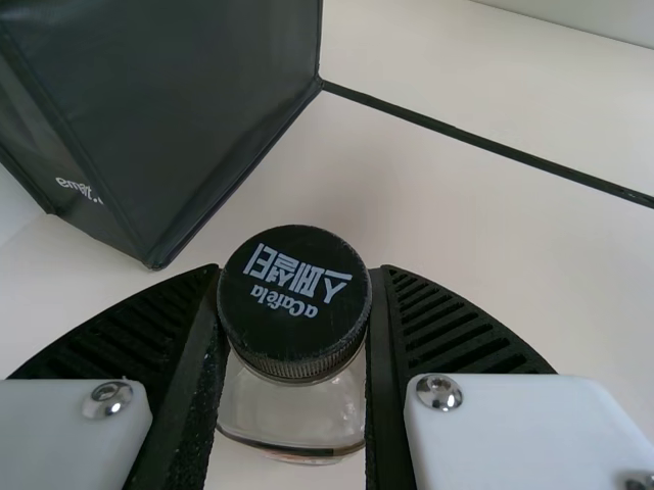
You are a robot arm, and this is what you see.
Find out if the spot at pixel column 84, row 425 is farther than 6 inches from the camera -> Nope
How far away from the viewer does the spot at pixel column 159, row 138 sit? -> 10.9 inches
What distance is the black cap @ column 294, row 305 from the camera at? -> 4.0 inches
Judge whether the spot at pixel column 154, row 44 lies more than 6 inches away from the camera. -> Yep
